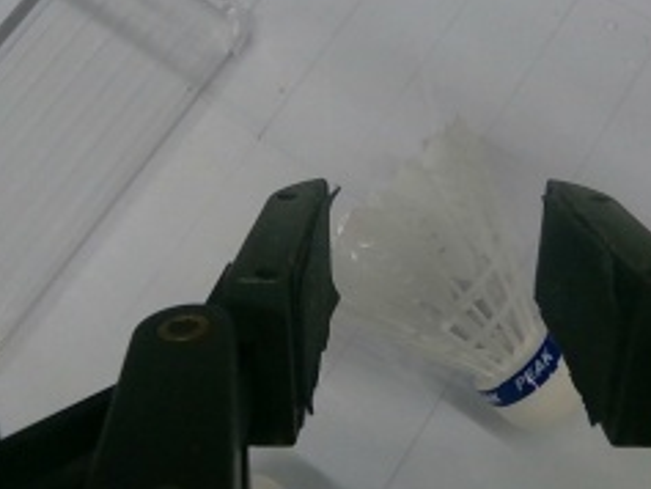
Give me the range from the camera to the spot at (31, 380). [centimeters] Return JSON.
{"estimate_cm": 18.9}
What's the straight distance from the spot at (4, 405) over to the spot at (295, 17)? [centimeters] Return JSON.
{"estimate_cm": 15.0}
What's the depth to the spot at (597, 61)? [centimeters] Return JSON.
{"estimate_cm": 18.2}
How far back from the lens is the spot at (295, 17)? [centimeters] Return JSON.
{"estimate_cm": 20.0}
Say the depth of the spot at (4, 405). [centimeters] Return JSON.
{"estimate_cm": 18.9}
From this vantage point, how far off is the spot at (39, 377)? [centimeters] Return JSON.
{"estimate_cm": 18.9}
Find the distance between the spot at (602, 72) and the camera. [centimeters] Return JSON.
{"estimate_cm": 18.1}
